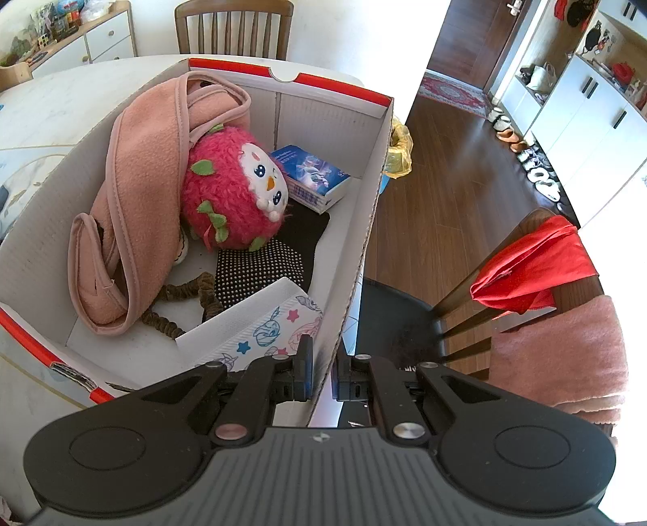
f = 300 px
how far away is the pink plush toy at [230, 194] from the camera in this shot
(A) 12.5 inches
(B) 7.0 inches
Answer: (B)
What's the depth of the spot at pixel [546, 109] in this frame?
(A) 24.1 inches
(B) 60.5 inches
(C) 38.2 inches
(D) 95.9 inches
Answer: (B)
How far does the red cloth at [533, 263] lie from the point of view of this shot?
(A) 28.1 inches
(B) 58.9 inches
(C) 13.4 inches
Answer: (C)
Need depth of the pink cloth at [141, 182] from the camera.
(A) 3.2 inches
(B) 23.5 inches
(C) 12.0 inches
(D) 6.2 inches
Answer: (D)
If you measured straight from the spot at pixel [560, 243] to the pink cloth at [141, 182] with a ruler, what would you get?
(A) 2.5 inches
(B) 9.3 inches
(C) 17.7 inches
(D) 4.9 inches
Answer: (C)
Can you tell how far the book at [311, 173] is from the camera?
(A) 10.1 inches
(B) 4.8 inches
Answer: (A)
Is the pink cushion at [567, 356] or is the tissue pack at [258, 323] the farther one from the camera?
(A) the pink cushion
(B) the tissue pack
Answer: (A)
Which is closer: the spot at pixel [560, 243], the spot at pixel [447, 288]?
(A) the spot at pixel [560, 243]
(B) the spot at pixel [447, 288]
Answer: (A)
